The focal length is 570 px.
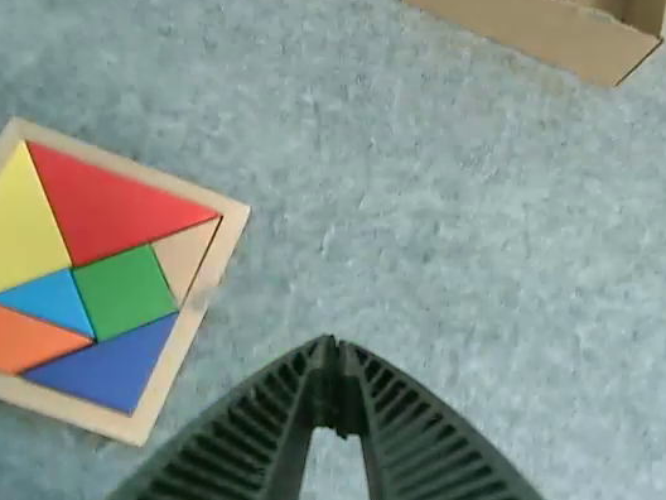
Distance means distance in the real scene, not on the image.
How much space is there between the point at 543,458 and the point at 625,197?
16.0cm

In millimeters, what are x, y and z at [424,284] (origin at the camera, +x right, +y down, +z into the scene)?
(48, 18, 293)

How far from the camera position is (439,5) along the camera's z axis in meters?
0.344

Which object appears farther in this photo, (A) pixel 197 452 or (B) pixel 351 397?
(B) pixel 351 397

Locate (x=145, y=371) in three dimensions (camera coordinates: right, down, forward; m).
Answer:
(-0.081, 0.053, 0.255)

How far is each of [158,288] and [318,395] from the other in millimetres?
172

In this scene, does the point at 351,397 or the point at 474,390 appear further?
the point at 474,390

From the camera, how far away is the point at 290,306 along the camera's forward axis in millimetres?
281

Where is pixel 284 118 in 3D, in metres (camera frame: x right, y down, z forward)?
(-0.026, -0.072, 0.313)

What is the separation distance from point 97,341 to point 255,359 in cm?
6.8

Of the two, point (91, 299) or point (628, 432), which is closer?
point (91, 299)

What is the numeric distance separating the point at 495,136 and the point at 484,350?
4.97 inches

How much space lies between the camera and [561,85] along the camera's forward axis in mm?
348

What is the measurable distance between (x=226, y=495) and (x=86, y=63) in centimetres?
28.4

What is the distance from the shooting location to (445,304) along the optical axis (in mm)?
291

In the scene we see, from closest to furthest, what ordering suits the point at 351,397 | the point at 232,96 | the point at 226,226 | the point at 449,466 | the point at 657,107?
the point at 449,466 < the point at 351,397 < the point at 226,226 < the point at 232,96 < the point at 657,107

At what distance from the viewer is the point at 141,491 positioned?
8.1 cm

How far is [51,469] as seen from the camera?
0.248 meters

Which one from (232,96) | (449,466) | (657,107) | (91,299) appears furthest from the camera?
(657,107)

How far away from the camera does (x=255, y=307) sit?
0.914 feet

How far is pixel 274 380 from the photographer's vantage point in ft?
0.358

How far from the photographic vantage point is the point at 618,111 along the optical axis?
0.347m

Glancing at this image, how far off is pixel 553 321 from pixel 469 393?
6.2cm
